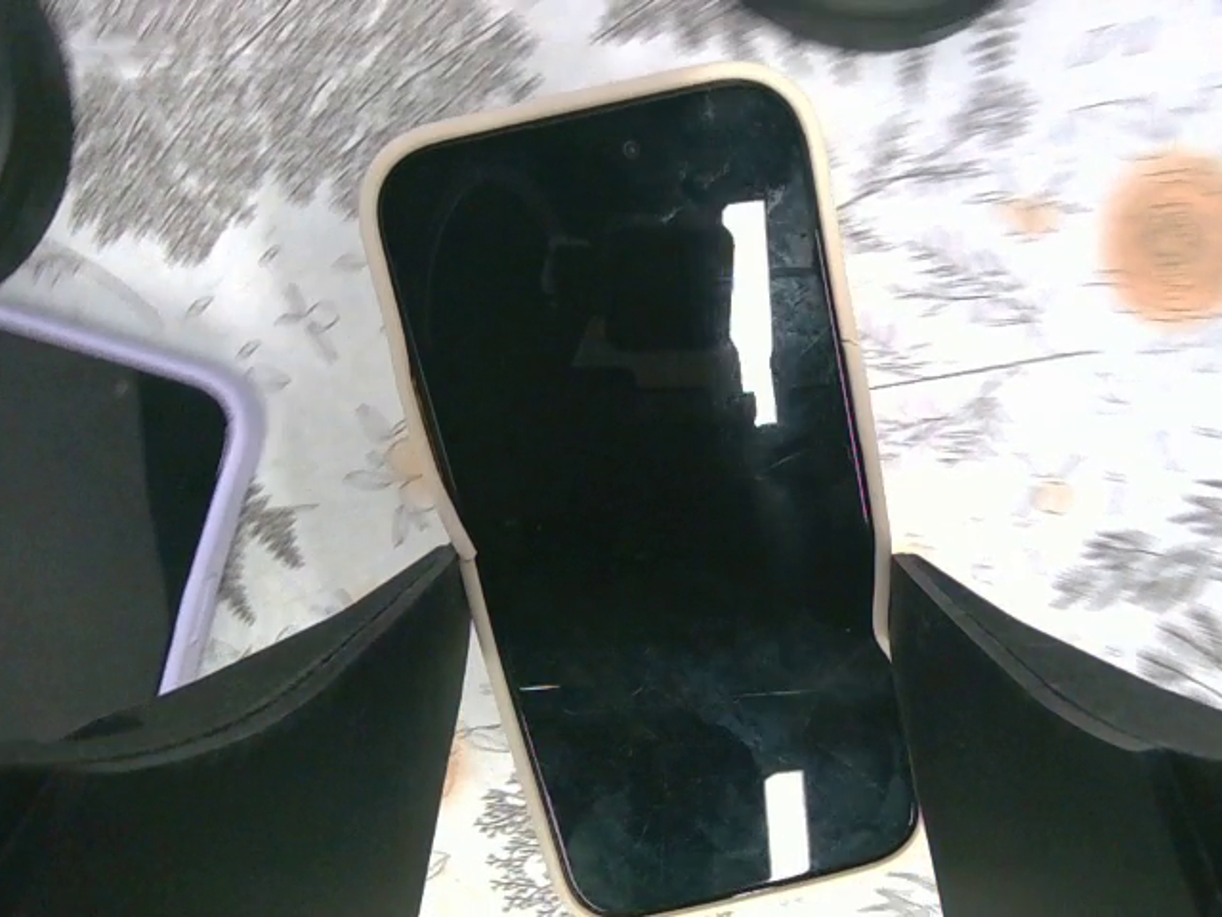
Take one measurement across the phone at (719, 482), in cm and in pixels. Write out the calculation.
Actual size ≈ 7.3 cm
Opposite edges: (454, 544), (875, 446)
Apparent size = √((875 - 454)² + (544 - 446)²) = 432 px
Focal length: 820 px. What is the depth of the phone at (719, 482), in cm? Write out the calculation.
Depth = focal length × actual size / apparent size = 820 × 7.3 / 432 = 13.9 cm
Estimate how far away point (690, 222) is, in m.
0.13
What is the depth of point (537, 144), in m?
0.13
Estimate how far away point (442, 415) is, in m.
0.13
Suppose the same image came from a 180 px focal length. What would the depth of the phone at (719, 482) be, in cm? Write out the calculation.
Depth = focal length × actual size / apparent size = 180 × 7.3 / 432 = 3.0 cm
